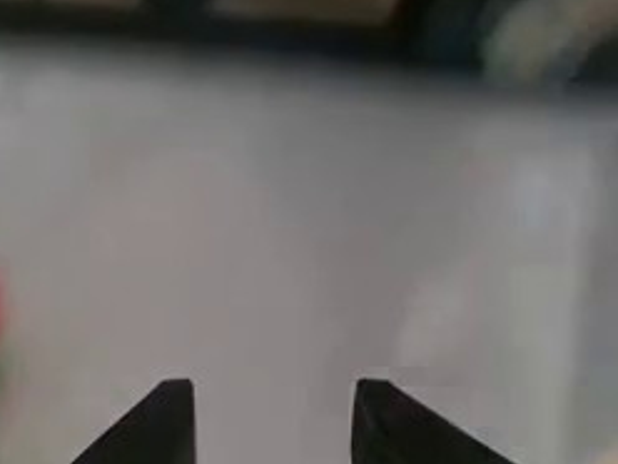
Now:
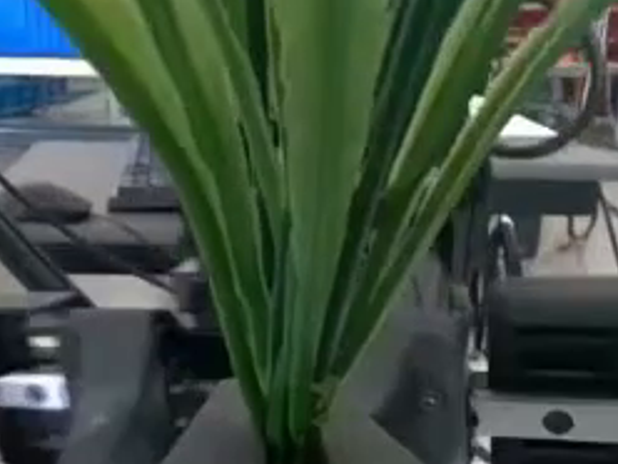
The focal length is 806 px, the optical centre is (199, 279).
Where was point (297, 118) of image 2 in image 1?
moved
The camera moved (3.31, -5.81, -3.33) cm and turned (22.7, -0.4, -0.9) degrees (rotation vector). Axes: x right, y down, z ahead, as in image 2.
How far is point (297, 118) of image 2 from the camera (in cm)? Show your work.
Match in image 1: it moved, so can't triangulate
Depth ≈ 8.2 cm
